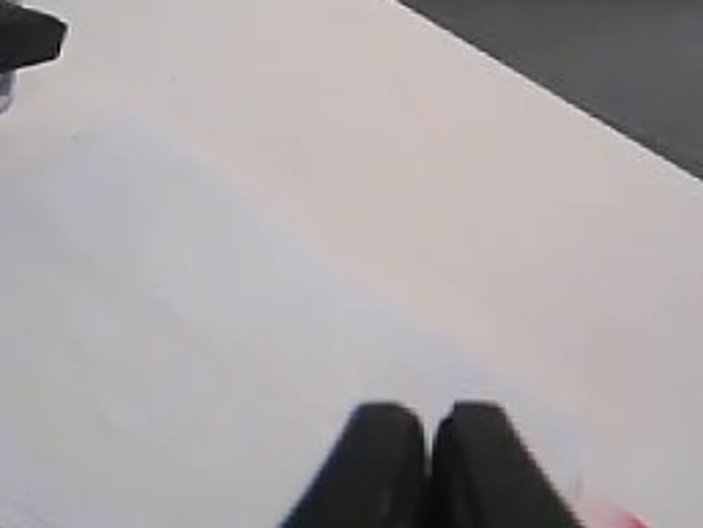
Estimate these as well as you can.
Guess how far pixel (299, 458) is from the lens. Answer in a sentence.
The depth is 57.7 cm.

If I'm looking through this camera, how far away is pixel (214, 504)? Tell me briefly.
Approximately 54.8 cm.

does the camera sit more than 90 cm from pixel (69, 346)
Yes or no?
no

Where along the depth axis is pixel (523, 425), counting from the camera? Tell me briefly.
Around 62.8 cm.

Distance of pixel (534, 422) from the lens? Answer in a sentence.
I'd estimate 62.9 cm.

From the viewpoint of this shot, is pixel (20, 236) under 200 cm away? Yes or no?
yes

Camera distance of pixel (277, 411)? Answer in a sentence.
It's roughly 59.6 cm from the lens.

Give an estimate of the distance between pixel (69, 346) and pixel (277, 411). Tell me briefly.
Best guess: 9.5 cm.

